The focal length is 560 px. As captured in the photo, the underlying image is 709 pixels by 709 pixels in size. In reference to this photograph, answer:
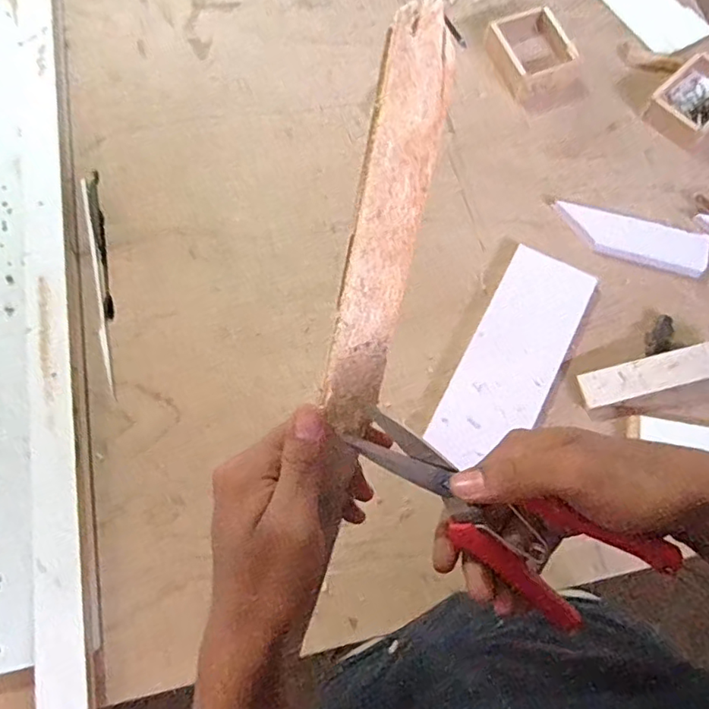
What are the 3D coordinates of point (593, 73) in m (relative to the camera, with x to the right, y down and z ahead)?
(0.371, -0.437, 0.848)

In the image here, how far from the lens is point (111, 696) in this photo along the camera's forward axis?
642 mm

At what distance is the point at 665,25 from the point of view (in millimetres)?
923

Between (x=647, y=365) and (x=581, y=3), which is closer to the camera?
(x=647, y=365)

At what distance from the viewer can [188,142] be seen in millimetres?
855

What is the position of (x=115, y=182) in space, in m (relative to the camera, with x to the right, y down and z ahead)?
(-0.351, -0.253, 0.832)

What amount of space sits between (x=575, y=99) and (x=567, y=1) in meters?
0.193

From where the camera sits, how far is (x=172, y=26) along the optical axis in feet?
3.001

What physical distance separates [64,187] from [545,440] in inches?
30.36

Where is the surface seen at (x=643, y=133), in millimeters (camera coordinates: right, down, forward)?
(436, -334, 821)

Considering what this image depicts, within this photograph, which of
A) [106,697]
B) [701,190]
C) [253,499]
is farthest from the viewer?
[701,190]

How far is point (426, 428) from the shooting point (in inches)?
27.37

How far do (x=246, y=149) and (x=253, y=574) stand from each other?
0.707 metres

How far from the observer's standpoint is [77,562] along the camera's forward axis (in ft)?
2.089

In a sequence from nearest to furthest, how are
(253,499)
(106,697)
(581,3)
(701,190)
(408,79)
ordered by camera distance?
(408,79) → (253,499) → (106,697) → (701,190) → (581,3)

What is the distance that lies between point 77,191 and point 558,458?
78.4cm

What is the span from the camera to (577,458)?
0.895 feet

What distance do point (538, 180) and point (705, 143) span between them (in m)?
0.242

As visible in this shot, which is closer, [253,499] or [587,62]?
[253,499]

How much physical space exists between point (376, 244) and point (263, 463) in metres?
0.129

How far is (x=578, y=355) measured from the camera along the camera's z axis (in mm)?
725

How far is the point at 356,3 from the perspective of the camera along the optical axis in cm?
93.0
